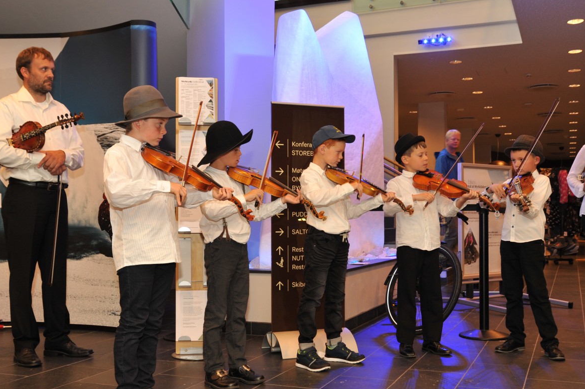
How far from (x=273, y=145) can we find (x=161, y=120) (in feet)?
4.59

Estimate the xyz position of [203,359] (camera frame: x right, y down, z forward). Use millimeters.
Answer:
(-580, 1072, 4127)

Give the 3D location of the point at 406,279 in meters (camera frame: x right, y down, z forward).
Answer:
(0.76, 0.57, 4.25)

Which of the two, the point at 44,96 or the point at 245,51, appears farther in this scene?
the point at 245,51

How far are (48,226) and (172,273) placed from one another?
4.54ft

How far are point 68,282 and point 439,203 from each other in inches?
122

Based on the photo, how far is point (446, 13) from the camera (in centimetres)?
930

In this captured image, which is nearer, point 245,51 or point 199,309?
point 199,309

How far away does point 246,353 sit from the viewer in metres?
4.44

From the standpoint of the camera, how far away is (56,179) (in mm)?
4113

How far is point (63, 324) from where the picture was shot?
167 inches

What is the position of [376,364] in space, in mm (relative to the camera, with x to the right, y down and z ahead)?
(535, 1084, 4048)

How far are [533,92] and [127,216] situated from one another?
12306mm

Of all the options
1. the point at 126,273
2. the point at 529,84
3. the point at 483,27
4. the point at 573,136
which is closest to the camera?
the point at 126,273

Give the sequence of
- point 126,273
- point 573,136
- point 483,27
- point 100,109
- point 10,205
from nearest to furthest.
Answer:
point 126,273
point 10,205
point 100,109
point 483,27
point 573,136

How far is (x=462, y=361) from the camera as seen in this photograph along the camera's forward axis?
162 inches

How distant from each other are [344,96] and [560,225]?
11.1 meters

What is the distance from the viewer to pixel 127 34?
17.0 feet

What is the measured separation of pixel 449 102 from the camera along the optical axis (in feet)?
48.6

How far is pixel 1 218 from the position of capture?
5519mm

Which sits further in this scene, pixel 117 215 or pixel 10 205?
pixel 10 205

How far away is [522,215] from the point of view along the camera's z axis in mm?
4236

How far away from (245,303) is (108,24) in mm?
4544
